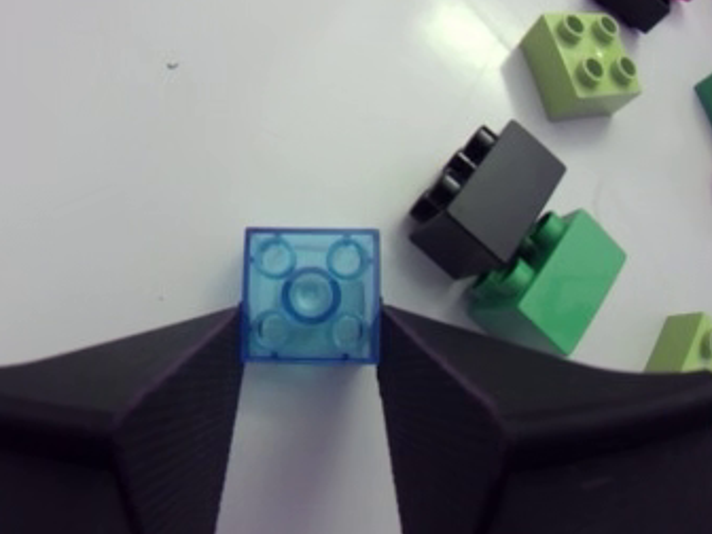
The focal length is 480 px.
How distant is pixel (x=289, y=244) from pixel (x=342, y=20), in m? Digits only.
0.08
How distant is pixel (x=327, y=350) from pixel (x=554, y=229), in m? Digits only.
0.06
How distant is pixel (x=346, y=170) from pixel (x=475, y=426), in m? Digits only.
0.09
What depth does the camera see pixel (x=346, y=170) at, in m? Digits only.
0.13
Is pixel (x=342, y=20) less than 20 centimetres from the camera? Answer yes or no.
yes
